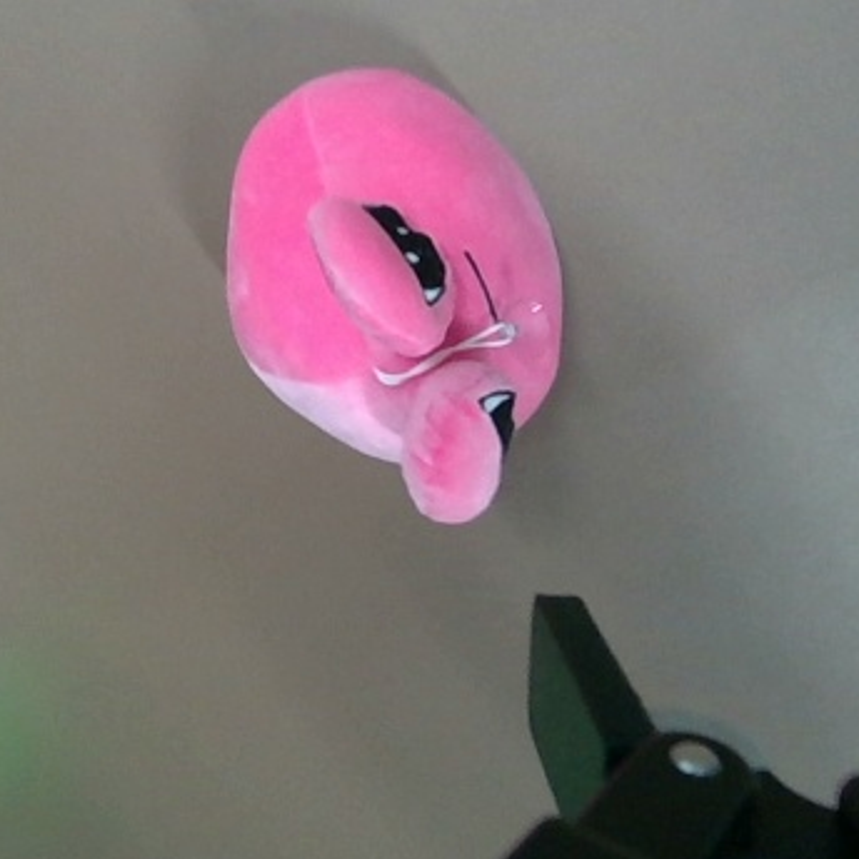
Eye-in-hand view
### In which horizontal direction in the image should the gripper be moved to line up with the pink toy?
right

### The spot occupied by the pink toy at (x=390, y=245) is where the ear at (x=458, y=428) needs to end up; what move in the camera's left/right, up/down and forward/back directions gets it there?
left 1.0 inches, up 2.5 inches, back 0.3 inches

